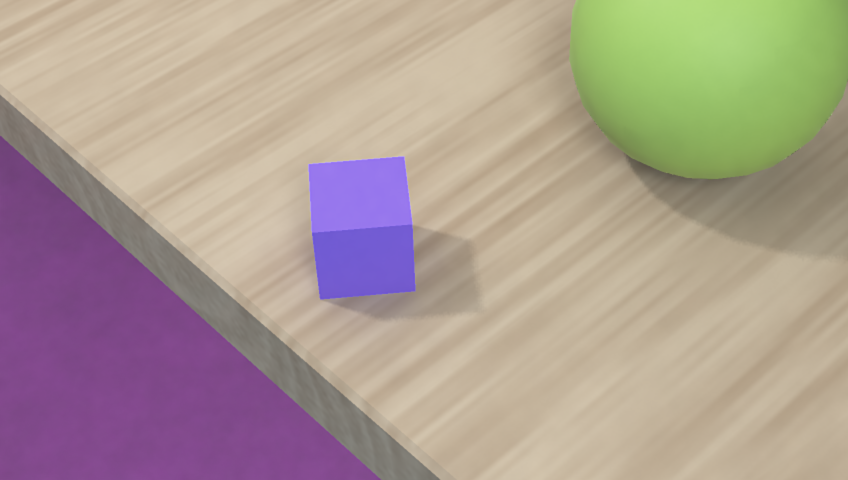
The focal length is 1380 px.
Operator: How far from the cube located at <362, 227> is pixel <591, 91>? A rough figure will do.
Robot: That's roughly 8 centimetres.
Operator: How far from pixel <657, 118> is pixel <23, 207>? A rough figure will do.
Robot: That's roughly 135 centimetres.
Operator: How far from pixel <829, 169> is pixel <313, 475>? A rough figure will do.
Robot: That's roughly 99 centimetres.
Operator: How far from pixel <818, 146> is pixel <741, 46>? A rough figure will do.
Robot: That's roughly 8 centimetres.
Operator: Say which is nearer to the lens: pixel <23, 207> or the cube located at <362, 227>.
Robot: The cube located at <362, 227> is in front.
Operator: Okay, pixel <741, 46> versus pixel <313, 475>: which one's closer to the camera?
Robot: Pixel <741, 46> is nearer the lens.
